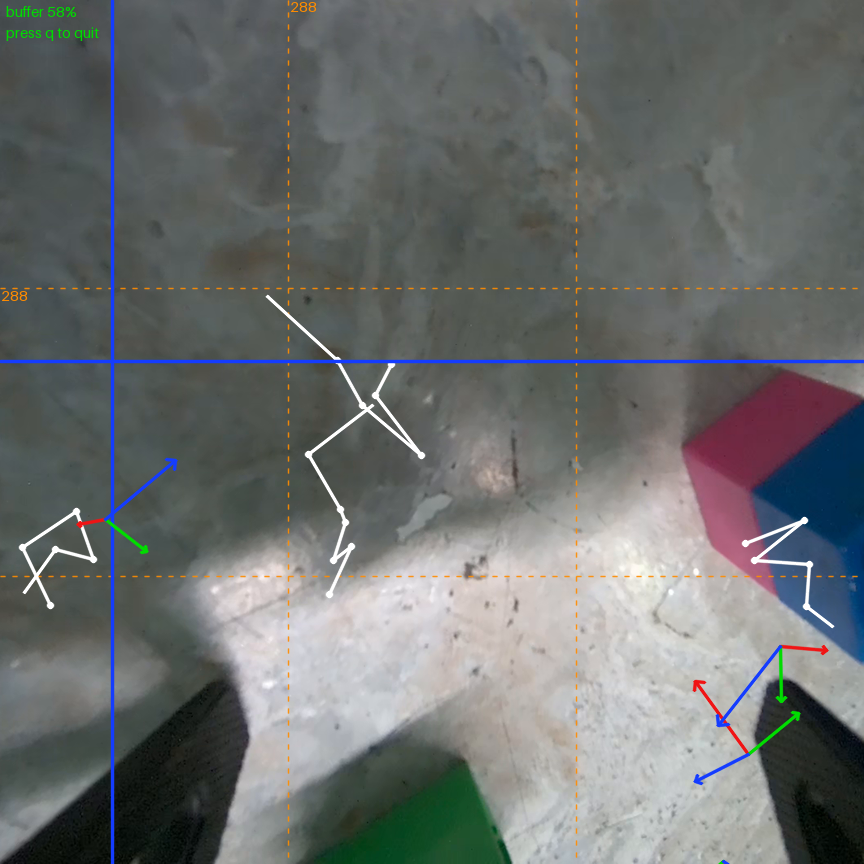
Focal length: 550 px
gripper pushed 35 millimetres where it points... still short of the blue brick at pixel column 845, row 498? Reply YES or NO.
NO
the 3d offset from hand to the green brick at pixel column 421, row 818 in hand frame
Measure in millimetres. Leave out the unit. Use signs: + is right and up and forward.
[-17, -40, +2]
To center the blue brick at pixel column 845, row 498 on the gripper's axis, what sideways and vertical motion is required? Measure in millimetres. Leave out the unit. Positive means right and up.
[+63, +26]
